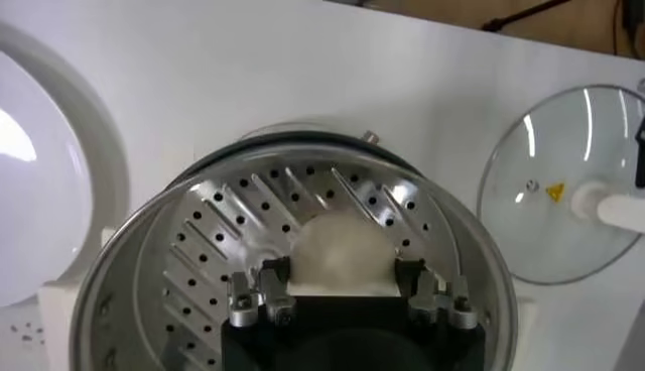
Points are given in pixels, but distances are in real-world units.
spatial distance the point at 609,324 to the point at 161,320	661 millimeters.
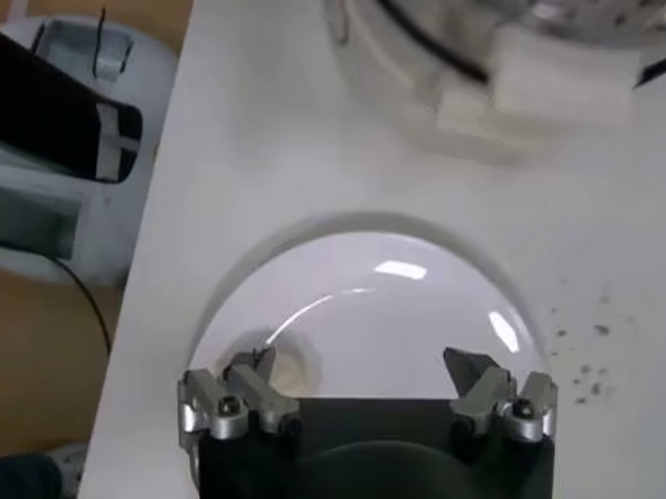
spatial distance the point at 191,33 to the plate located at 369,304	314 millimeters.
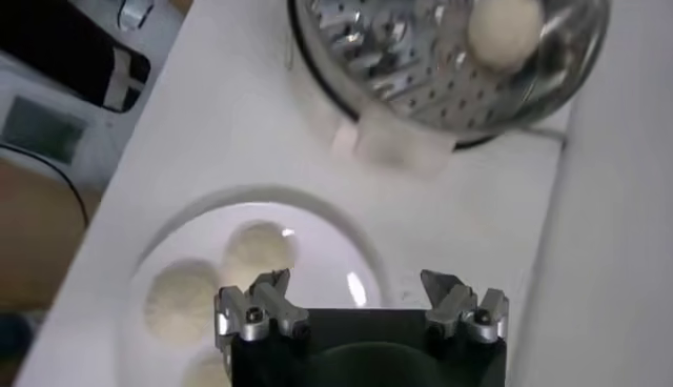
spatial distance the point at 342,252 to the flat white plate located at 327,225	42 millimeters.
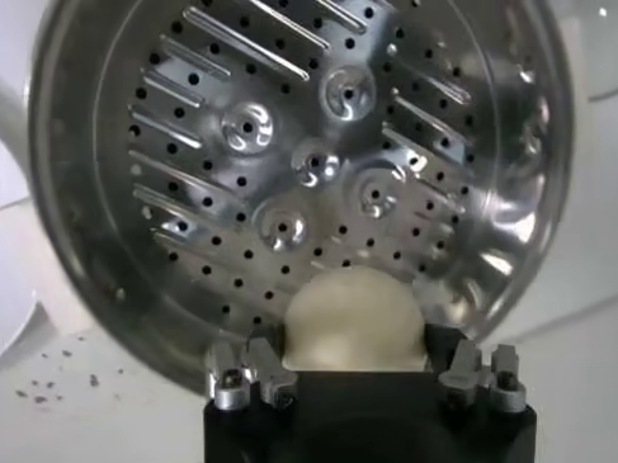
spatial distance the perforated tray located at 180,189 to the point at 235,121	59 millimeters.
